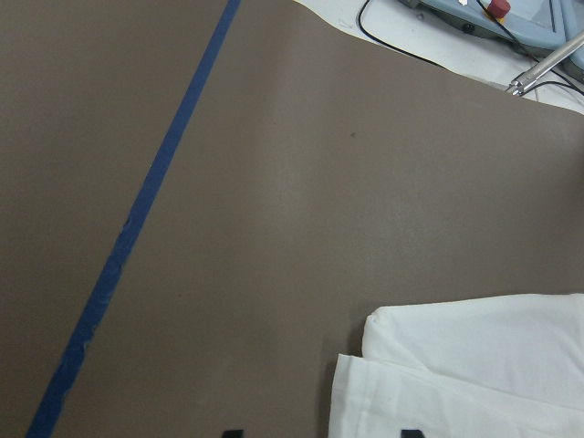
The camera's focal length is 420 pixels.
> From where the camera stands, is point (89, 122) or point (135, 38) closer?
Point (89, 122)
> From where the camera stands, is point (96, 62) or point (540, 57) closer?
Point (96, 62)
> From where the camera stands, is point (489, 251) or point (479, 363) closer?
Point (479, 363)
